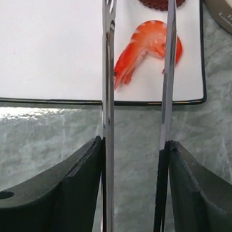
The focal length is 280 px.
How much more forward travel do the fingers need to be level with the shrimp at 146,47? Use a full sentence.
Depth-wise, along the approach, the shrimp at 146,47 lies in front of the fingers by 11 centimetres.
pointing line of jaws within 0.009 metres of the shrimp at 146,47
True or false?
false
